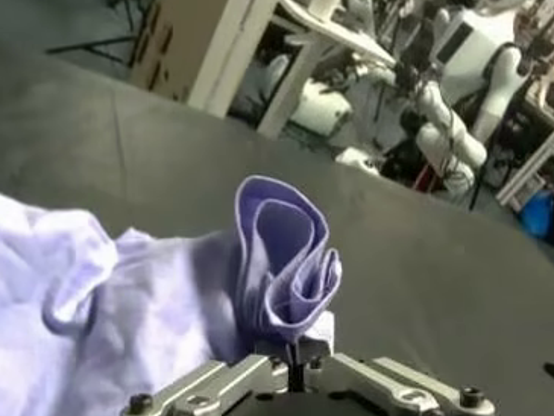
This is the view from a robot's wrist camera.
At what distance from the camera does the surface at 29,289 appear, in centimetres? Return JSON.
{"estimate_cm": 24.0}
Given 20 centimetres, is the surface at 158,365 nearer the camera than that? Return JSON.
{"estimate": false}
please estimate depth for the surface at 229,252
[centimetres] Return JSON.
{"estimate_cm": 26.2}
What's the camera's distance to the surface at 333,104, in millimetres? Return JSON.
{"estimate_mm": 2944}
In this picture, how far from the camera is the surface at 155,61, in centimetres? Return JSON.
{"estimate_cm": 159.8}
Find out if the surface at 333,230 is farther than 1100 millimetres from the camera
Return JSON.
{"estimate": false}
